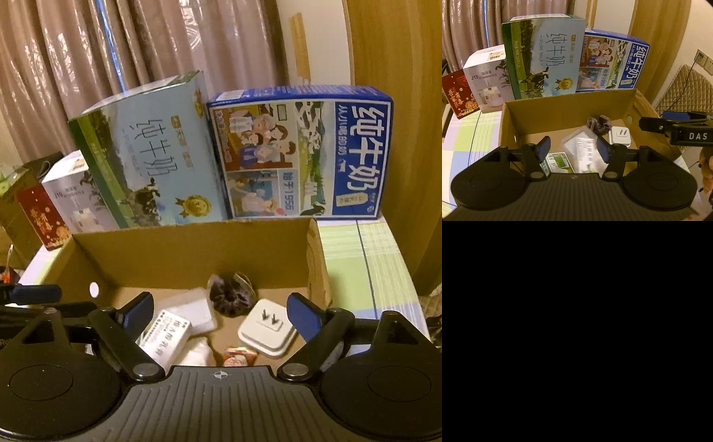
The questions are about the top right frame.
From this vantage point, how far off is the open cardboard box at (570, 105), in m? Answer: Close to 0.291 m.
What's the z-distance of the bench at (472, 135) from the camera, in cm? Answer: About 29.3 cm from the camera.
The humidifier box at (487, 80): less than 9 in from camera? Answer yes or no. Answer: no
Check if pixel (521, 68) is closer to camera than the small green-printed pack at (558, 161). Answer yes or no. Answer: no
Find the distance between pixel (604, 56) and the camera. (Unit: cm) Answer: It's 39.5 cm away.
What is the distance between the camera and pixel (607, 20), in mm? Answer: Approximately 555 mm.
